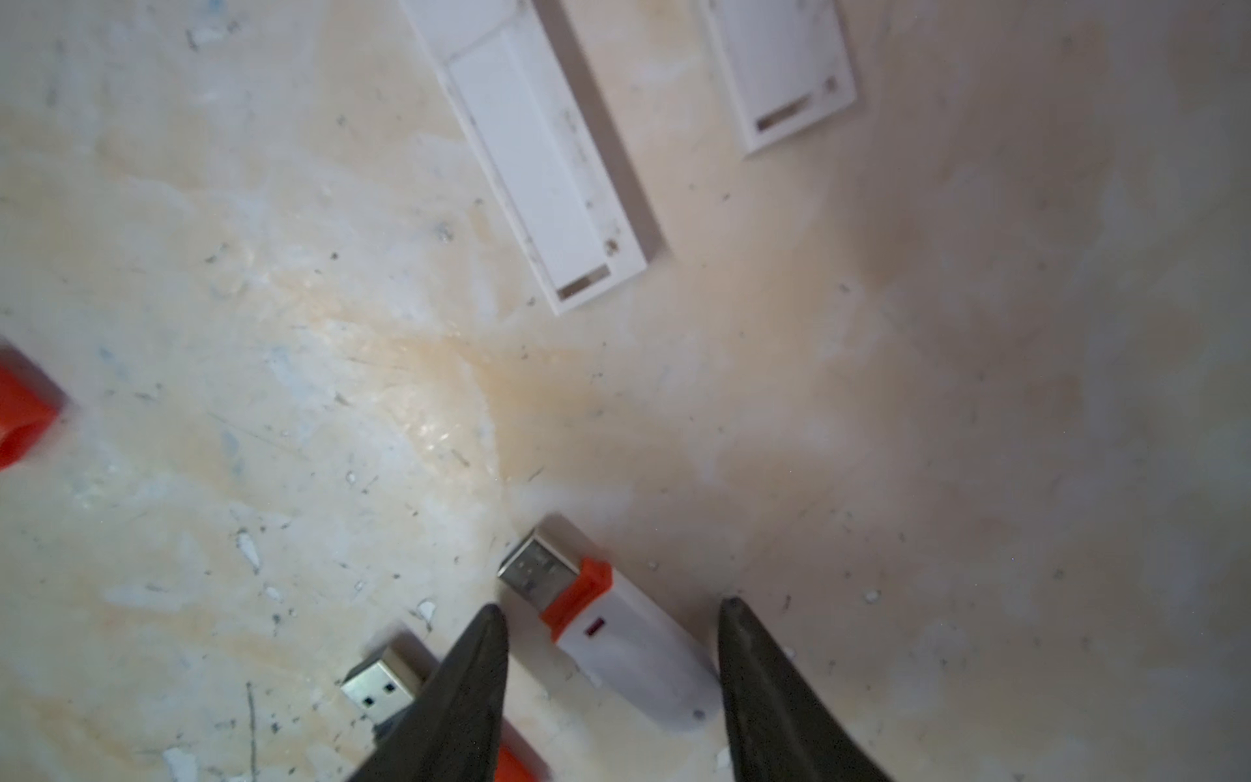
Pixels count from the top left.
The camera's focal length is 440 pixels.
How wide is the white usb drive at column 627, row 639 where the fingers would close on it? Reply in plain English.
20 mm
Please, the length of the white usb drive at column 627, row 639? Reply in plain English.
Looks like 56 mm.
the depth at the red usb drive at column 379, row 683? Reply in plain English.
About 95 mm.
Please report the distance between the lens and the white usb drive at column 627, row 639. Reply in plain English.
I'd say 93 mm.
